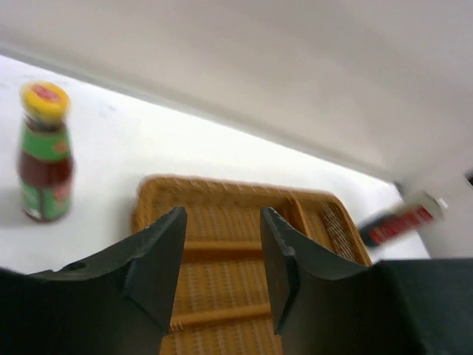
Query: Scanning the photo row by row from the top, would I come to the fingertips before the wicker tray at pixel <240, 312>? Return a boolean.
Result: True
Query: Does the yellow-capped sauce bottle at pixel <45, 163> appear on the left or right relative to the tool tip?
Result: left
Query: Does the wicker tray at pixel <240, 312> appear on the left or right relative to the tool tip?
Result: right
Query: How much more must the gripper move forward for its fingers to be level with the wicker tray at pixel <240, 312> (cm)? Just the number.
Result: 1.7
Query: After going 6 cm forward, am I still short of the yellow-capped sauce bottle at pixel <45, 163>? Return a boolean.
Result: True
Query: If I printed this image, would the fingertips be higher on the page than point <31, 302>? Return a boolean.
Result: True
